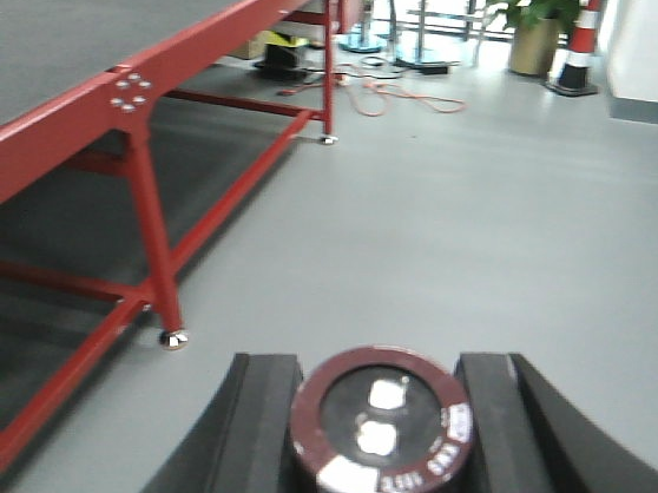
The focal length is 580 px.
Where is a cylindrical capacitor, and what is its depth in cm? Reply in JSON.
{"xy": [381, 416], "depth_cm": 10.1}
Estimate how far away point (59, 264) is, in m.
1.889
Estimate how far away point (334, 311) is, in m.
1.742
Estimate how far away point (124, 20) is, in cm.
149.1
